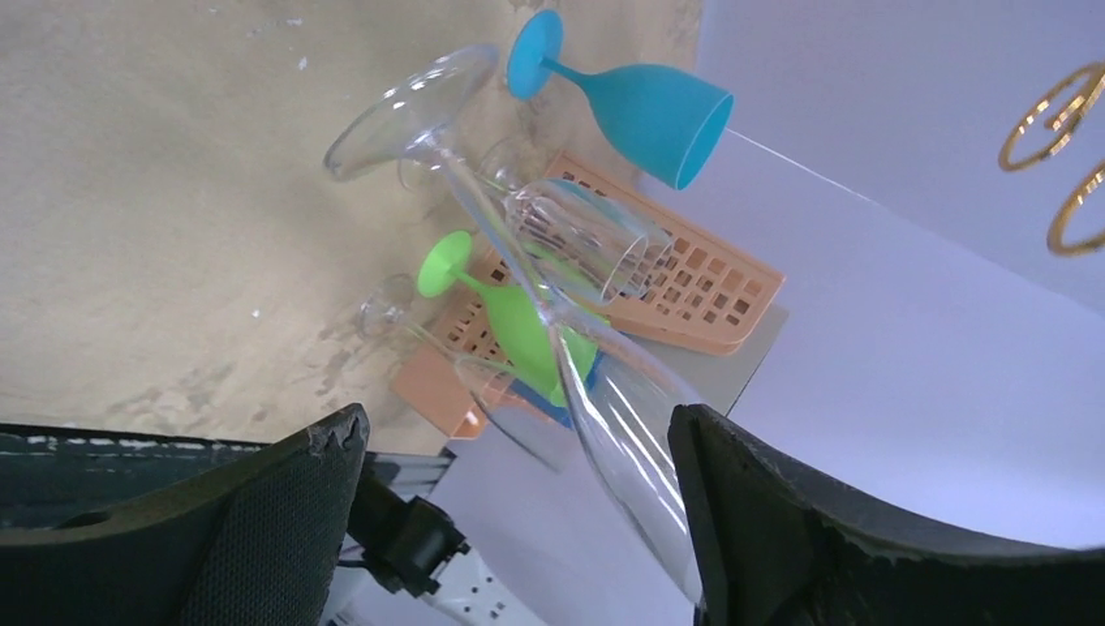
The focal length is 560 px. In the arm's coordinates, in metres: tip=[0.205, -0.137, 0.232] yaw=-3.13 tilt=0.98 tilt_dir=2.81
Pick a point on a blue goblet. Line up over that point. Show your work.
Blue goblet: at (661, 111)
Where the gripper would land: (34, 62)
Offset right in the picture ~ 0.266 m
Offset up in the picture ~ -0.151 m
Picture right, in the arm's axes = (cos(yaw), sin(yaw)) = (cos(-3.13), sin(-3.13)) = (-1.000, -0.012)
Picture up, in the arm's axes = (-sin(yaw), cos(yaw)) = (0.012, -1.000)
Move = offset right * picture right + offset up * picture up = 0.266 * (-1.000, -0.012) + (-0.151) * (0.012, -1.000) = (-0.268, 0.148) m
Goal = tip + move = (0.205, -0.137) + (-0.268, 0.148) = (-0.063, 0.011) m
Length of the move = sqrt((-0.268)**2 + 0.148**2) = 0.306 m
Lined up to begin with (within 0.02 m)? 0.306 >= 0.02, so no
